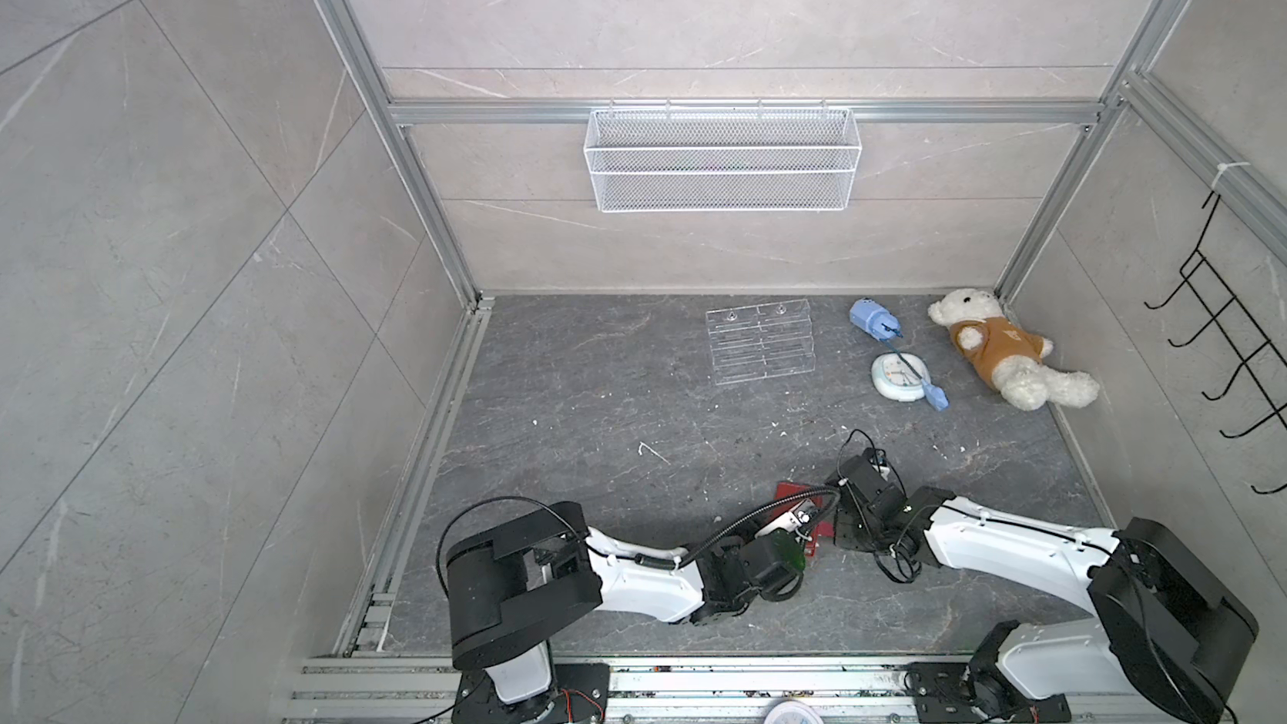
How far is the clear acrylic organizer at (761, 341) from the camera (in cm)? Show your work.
Actual size ≈ 14.2 cm
Edge pixels: (757, 305), (765, 377)
Size in pixels = √((765 - 757)² + (377 - 305)²) = 72 px
Focal length ≈ 560 px
Depth = focal length × actual size / size in pixels = 560 × 14.2 / 72 = 110.4 cm
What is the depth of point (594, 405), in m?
1.05
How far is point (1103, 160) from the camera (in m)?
0.99
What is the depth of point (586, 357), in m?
1.12
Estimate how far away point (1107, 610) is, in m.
0.44
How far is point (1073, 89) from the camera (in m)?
0.93
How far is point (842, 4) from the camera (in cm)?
82.3
